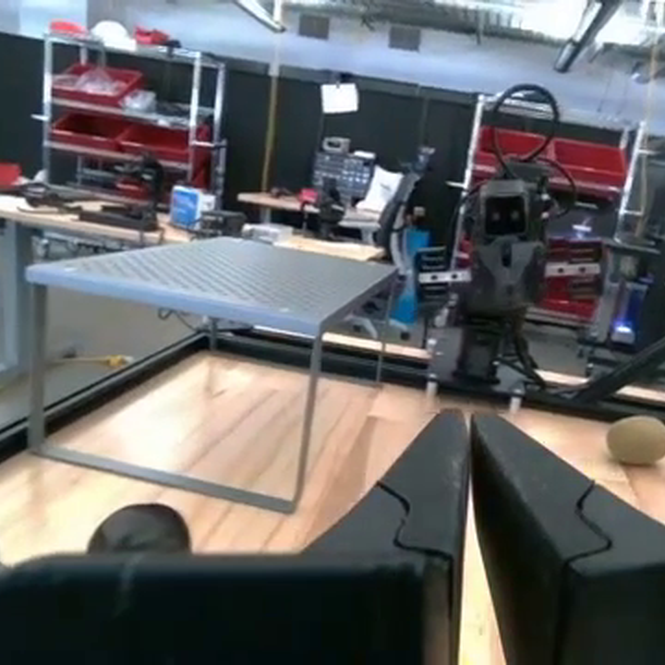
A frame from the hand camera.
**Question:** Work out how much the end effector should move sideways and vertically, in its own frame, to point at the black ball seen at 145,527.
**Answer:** left: 16.5 centimetres and down: 16.2 centimetres

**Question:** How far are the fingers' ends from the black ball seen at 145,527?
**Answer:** 29.7 centimetres

